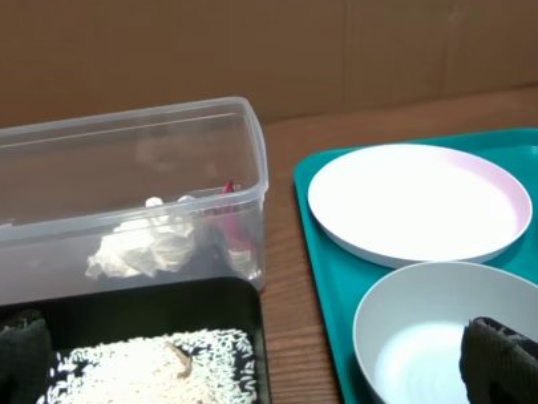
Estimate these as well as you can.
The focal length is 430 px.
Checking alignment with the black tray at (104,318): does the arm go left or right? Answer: Left.
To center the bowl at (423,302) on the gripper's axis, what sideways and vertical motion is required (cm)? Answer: Right: 10.5 cm, down: 11.5 cm.
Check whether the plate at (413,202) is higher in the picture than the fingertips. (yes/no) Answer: Yes.
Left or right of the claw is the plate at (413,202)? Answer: Right.
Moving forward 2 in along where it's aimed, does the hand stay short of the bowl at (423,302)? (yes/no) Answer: Yes.
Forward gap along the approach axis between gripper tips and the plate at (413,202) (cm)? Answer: 27.9 cm.
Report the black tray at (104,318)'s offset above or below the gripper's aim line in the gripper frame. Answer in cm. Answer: Down: 13.7 cm.
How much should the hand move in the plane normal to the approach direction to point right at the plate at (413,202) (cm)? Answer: Right: 14.4 cm, down: 12.0 cm.
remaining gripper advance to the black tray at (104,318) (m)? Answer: 0.148 m.
